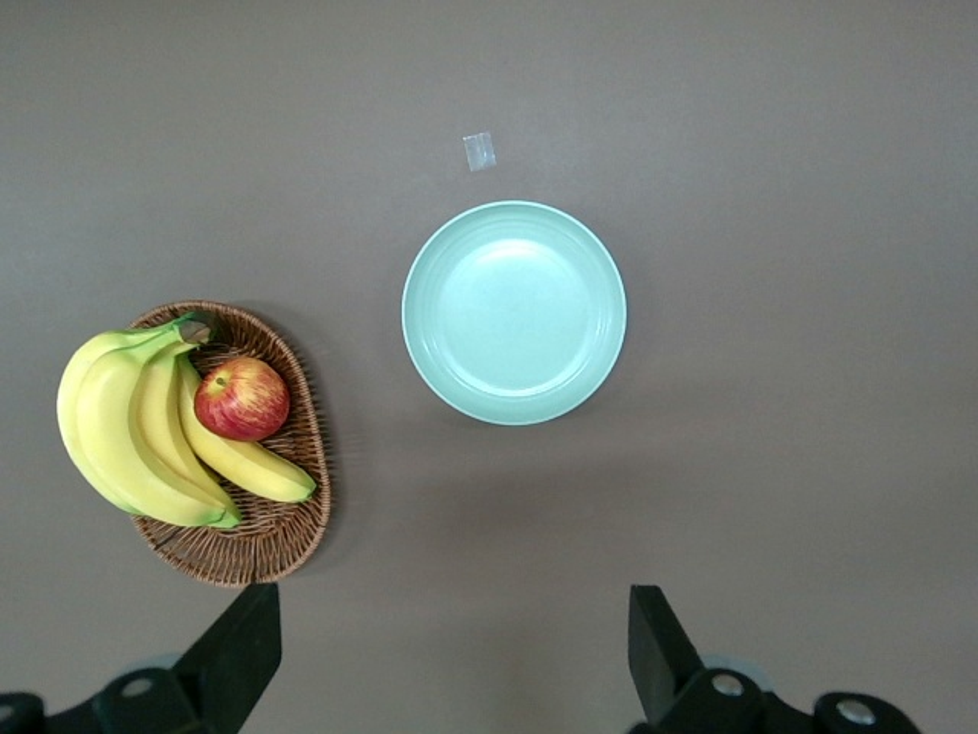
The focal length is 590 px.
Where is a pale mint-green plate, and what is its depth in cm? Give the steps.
Location: (514, 294)
Endpoints: (402, 312), (625, 312)
Apparent span = 625 − 402 = 223 px
Physical span ≈ 19.7 cm
Distance = focal length × physical span ÷ apparent span = 590 × 19.7 ÷ 223 = 52.1 cm
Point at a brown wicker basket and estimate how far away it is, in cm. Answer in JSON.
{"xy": [277, 535], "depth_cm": 58.5}
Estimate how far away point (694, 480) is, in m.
0.562
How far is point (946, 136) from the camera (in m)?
0.497
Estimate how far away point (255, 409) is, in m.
0.513
